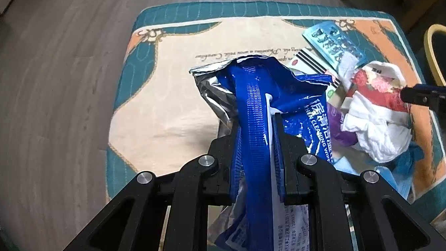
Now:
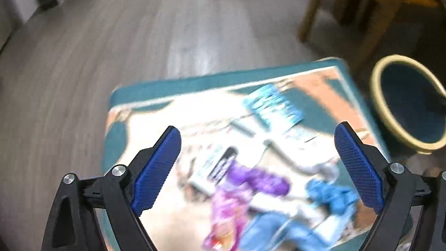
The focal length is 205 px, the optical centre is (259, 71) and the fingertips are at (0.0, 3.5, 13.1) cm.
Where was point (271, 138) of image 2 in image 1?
[340, 75]
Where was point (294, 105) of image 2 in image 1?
[357, 46]
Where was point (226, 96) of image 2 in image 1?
[284, 25]
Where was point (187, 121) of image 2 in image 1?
[237, 47]
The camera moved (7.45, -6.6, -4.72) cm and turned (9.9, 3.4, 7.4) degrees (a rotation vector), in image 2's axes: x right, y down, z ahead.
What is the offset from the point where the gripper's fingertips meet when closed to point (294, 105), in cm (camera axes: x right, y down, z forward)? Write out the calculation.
Same point in image 1: (357, 46)
Lens distortion: too large to triangulate
Estimated depth ≈ 37.2 cm
Right of the camera ≈ 6.5 cm
Down from the camera ≈ 6.2 cm
Offset = (right, down, depth) - fingertips = (6.5, 6.2, 37.2) - (0.0, 3.5, 13.1) = (6.5, 2.7, 24.1) cm
Between the fingers? no
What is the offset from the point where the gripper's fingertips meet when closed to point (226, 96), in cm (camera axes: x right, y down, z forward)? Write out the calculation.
Same point in image 1: (284, 25)
Lens distortion: small
Corrected for the turn = (284, 25) rotated by (-9.9, -3.4, -7.4) degrees = (268, 59)
Parallax in x = 268 - 226 = 42 px
Pixels from centre = 268 - 259 = 9 px
Depth = (focal length * move right - pixels from centre * move ahead) / parallax = (205 * 7.45 - 9 * (-4.72)) / 42 = (1527.25 - (-42.48)) / 42 = 1569.73 / 42 = 37.4 cm
Right of the camera = (x - centre x) * depth / focal length = (226 - 259) * 37.4 / 205 = -6.0 cm
Down from the camera = (y - centre y) * depth / focal length = (96 - 71) * 37.4 / 205 = 4.6 cm
Offset = (right, down, depth) - fingertips = (-6.0, 4.6, 37.4) - (0.0, 3.5, 13.1) = (-6.0, 1.1, 24.3) cm
Between the fingers? no
